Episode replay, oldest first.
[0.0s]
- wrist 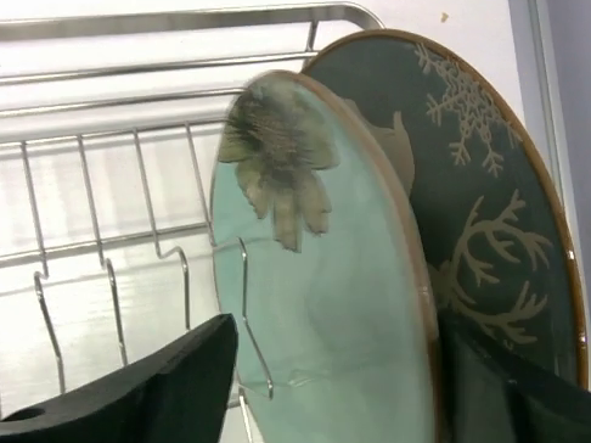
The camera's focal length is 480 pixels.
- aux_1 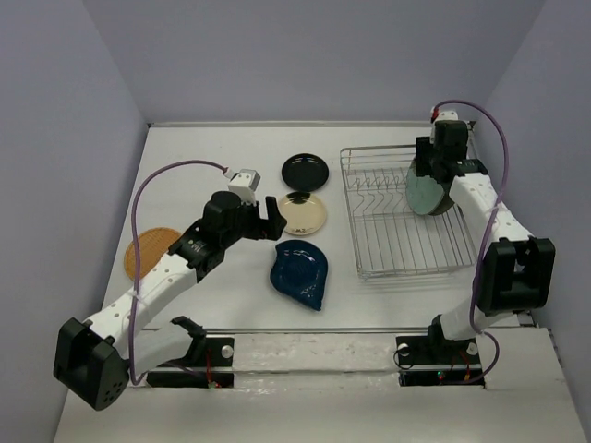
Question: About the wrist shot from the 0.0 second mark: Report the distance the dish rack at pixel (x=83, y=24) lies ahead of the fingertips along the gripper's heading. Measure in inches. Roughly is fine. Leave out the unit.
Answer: 5

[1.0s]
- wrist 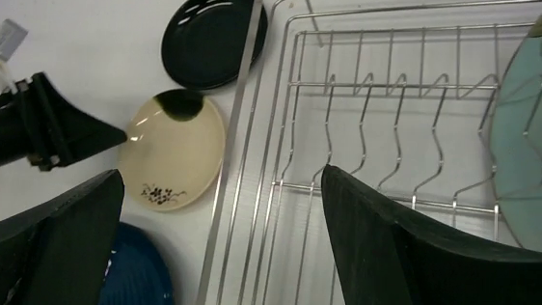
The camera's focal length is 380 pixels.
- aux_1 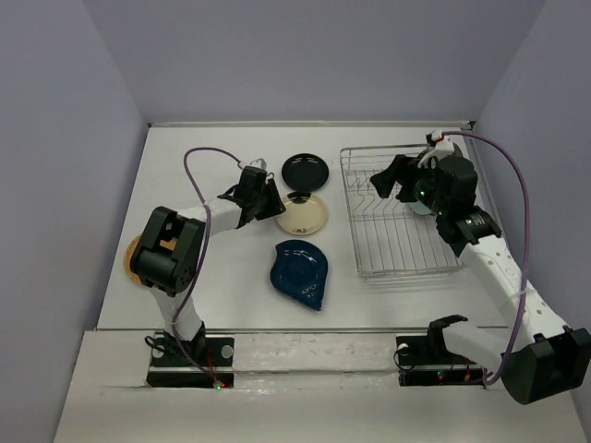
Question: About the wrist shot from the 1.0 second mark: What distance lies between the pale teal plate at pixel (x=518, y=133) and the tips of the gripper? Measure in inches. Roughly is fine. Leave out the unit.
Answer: 11

